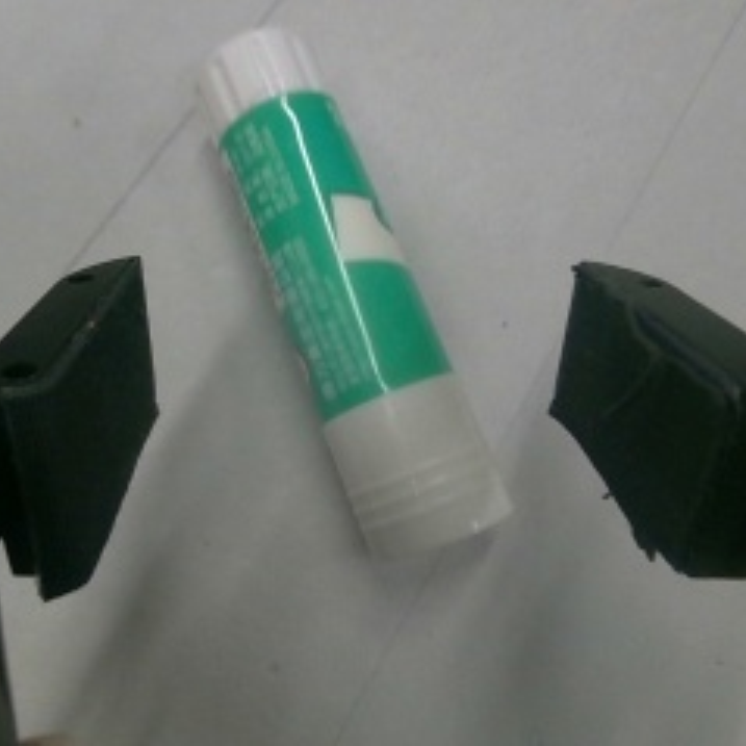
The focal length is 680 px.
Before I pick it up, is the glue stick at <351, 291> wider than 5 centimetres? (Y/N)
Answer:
N
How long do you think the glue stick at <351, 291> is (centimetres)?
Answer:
~9.5 centimetres
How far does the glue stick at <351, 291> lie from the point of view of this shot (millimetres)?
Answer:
~111 millimetres
